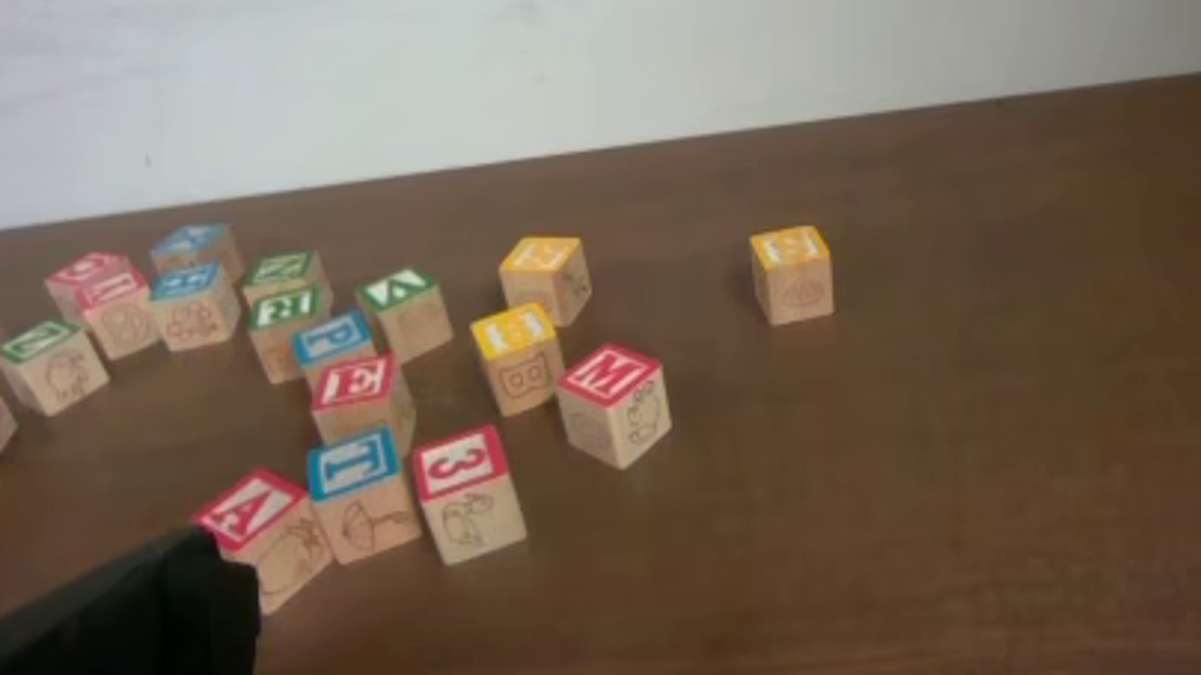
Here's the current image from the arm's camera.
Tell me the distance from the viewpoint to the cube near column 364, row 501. approx. 32.8 cm
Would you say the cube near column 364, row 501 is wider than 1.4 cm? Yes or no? yes
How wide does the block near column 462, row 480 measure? approx. 2.9 cm
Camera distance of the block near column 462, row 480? approx. 32.6 cm
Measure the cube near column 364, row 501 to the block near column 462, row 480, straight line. approx. 3.5 cm
